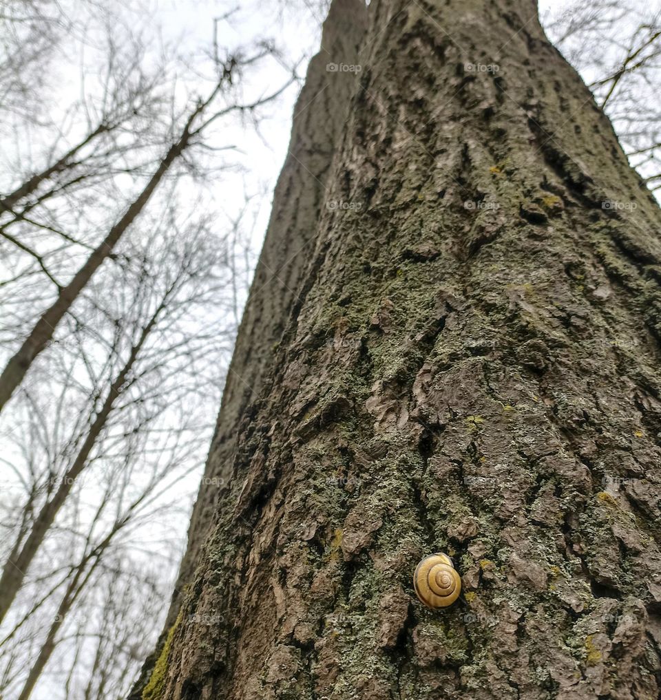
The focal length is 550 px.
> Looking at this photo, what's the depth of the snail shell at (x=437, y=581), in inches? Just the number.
8.6
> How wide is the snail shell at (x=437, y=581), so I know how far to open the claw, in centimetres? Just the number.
1.9
